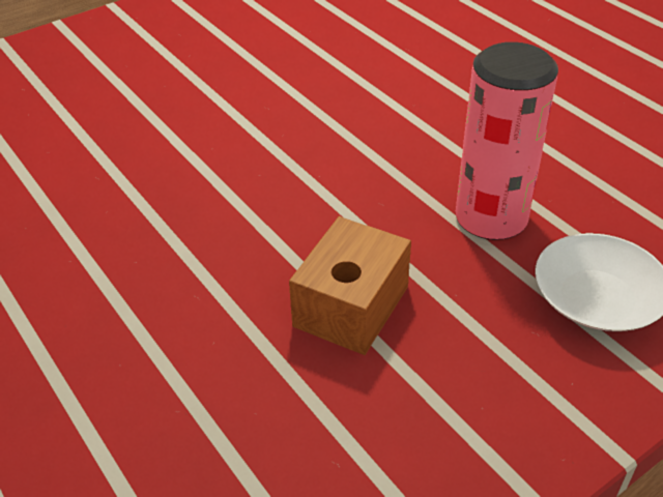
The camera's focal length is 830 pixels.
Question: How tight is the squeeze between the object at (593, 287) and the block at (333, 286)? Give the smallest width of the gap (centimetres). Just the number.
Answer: 8.2

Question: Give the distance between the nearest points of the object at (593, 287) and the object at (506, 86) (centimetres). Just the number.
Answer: 3.2

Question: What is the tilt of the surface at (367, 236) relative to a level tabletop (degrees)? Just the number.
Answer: 0

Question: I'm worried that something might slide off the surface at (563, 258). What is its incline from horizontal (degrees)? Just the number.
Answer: 39

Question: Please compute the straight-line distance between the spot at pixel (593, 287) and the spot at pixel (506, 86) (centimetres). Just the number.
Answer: 15.1

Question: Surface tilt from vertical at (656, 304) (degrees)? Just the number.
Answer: 48

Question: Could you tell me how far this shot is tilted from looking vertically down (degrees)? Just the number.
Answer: 46

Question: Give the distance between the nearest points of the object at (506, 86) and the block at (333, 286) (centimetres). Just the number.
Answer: 6.8

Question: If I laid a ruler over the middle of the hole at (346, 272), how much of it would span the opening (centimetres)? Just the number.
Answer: 1.9

